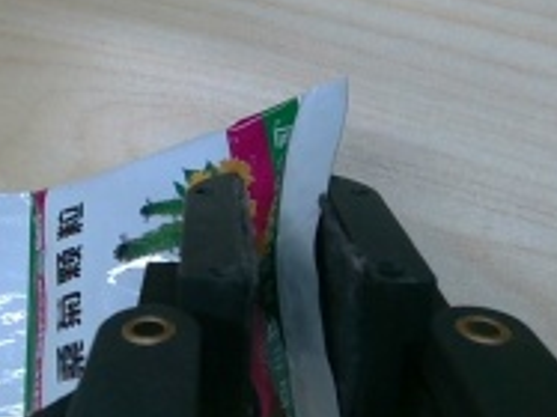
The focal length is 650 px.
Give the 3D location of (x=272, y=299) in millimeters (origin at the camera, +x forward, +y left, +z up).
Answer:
(92, 1, -13)

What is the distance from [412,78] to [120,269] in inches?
3.04

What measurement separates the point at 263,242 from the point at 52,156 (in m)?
0.070

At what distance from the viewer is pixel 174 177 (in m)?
0.107

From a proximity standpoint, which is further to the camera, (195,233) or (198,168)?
(198,168)

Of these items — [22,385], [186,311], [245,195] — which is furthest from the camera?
[22,385]

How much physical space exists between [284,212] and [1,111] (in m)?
0.088

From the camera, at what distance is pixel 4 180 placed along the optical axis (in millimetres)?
141

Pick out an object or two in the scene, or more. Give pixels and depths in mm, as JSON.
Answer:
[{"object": "silver tea packet", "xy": [102, 290], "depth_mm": 102}]

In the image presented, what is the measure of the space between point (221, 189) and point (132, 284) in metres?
0.021

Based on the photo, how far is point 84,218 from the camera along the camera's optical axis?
129 mm

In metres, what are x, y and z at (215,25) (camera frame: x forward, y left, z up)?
(0.152, 0.015, 0.044)

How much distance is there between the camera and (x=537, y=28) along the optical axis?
14.5cm

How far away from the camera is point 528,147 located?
0.134 metres

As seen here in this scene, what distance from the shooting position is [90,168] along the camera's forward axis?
0.460ft

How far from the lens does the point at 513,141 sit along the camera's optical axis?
13.5cm

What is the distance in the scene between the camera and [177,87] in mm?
147

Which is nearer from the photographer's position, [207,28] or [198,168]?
[198,168]
